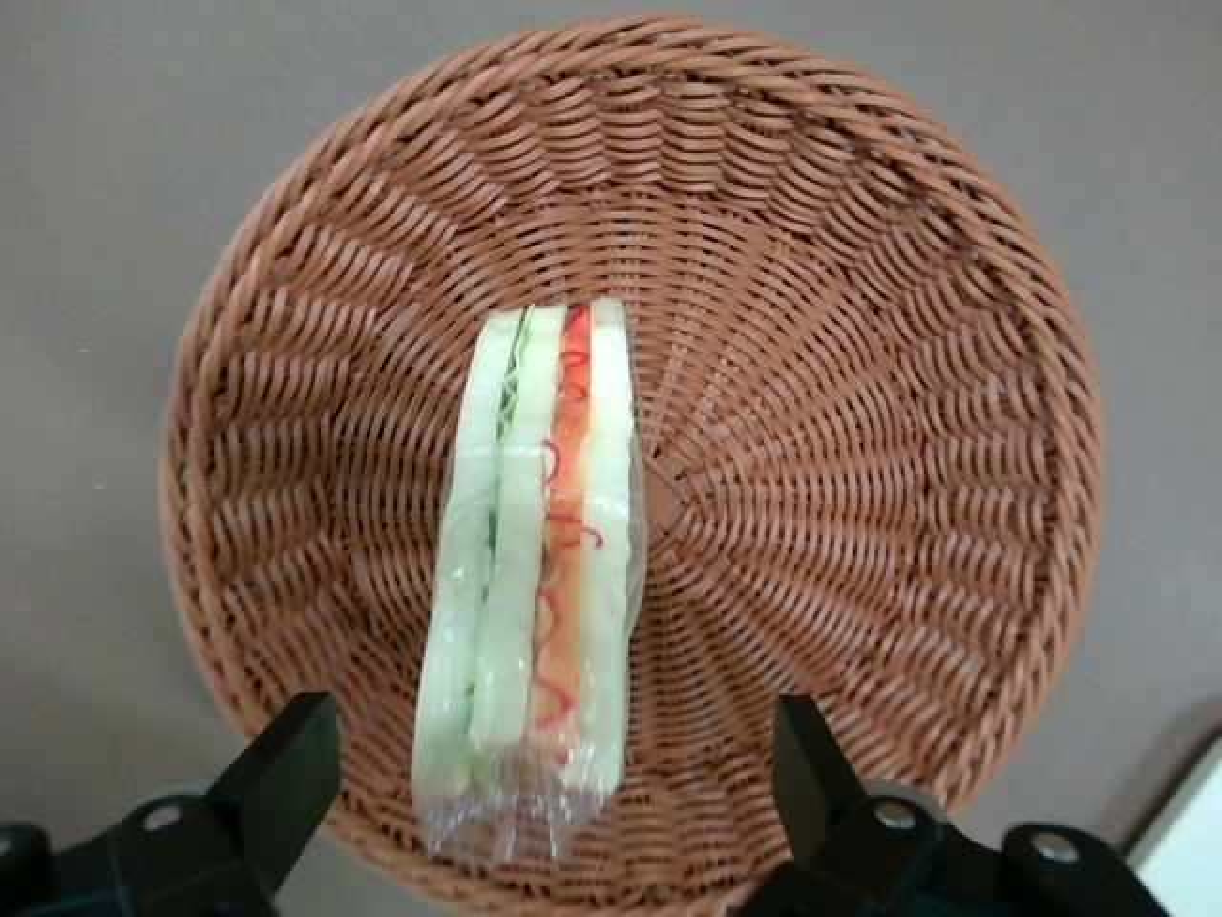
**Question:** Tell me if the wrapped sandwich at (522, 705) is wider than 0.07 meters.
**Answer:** nope

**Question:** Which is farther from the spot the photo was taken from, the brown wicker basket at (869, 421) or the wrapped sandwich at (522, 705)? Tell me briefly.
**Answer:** That would be the brown wicker basket.

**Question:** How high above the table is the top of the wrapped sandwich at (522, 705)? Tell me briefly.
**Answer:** Its top is 0.127 meters up.

